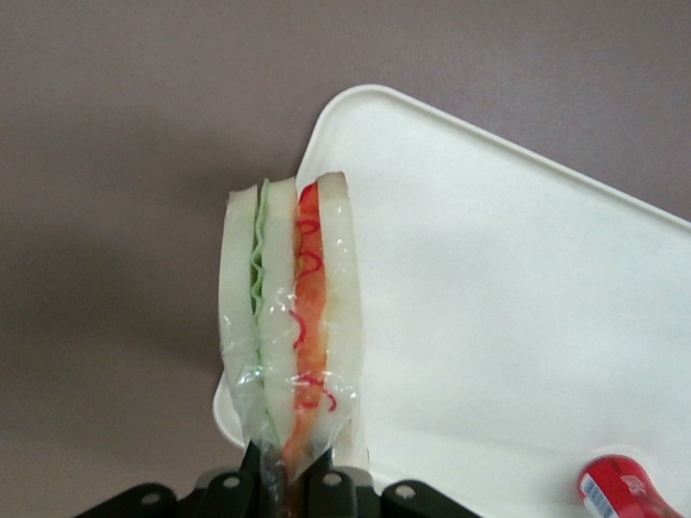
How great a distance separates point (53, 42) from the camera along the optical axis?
0.938ft

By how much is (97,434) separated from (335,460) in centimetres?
29.1

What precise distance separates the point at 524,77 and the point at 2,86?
1.063 ft

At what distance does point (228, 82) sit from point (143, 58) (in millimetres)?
53

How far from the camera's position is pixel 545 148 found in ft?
0.942

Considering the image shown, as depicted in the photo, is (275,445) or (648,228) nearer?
(275,445)

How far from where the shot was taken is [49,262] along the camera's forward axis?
322 millimetres

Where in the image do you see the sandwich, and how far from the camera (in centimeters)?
(287,319), 14.7 centimeters

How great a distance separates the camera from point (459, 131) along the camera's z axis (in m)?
0.287

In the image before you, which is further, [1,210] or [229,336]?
[1,210]

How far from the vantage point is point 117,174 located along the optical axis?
30.4 cm

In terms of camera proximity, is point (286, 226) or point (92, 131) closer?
point (286, 226)

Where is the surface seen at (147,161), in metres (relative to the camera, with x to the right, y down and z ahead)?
(-0.128, -0.063, 0.301)

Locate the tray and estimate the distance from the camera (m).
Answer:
[529,319], 0.314 m

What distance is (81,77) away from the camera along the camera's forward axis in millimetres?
290

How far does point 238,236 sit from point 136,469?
0.291 metres

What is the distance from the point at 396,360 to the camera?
324 mm

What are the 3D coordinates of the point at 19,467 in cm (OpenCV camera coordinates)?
(-25.7, 16.5, 36.6)

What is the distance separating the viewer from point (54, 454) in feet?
1.184
